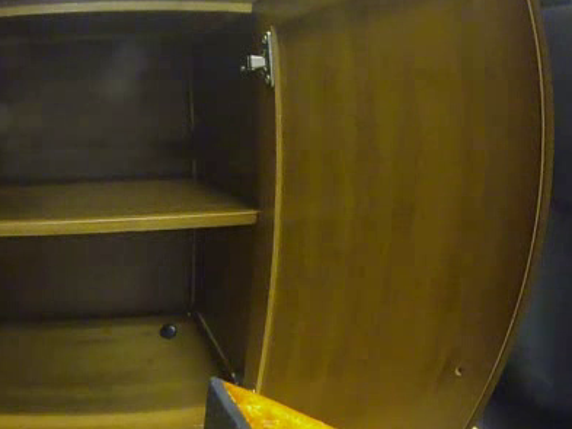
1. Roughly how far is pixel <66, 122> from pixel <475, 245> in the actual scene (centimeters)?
66.0cm
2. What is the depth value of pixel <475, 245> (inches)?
9.1in
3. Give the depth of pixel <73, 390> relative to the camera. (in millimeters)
537mm
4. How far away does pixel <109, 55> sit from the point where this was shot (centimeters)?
68.2cm
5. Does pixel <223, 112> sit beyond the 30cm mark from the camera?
yes
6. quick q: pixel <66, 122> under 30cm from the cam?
no
